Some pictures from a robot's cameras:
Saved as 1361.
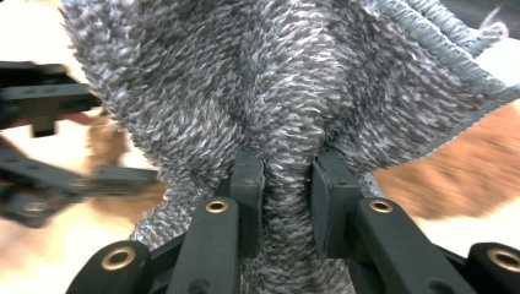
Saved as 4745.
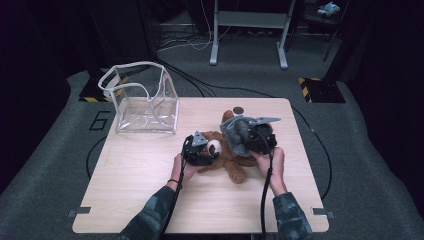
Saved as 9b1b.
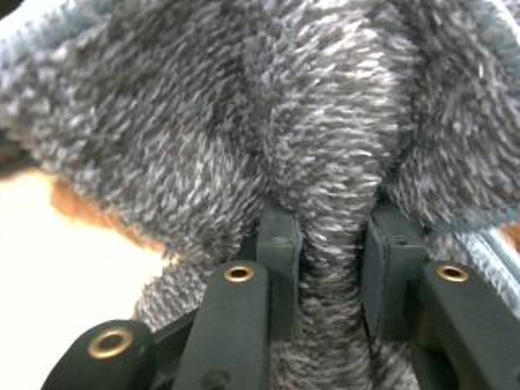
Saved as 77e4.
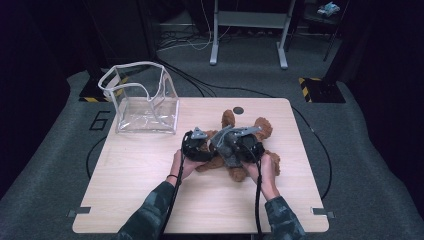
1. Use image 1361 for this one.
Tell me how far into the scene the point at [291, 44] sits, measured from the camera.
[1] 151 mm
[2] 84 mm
[2] 84 mm
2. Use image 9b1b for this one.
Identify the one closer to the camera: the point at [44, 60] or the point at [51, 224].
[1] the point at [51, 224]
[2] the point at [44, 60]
[2] the point at [44, 60]
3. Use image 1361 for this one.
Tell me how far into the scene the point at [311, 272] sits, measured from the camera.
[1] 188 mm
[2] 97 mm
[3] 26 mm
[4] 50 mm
[2] 97 mm
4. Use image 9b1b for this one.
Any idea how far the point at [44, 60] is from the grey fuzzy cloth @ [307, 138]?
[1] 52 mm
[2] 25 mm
[1] 52 mm
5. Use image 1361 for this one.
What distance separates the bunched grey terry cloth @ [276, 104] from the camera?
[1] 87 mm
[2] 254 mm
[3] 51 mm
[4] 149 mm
[1] 87 mm
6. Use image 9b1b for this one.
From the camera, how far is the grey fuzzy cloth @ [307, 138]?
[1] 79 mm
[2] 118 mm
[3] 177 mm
[1] 79 mm
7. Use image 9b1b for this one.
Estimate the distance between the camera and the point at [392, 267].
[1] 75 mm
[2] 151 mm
[1] 75 mm
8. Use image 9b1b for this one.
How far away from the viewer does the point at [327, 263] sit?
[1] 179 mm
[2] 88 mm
[2] 88 mm
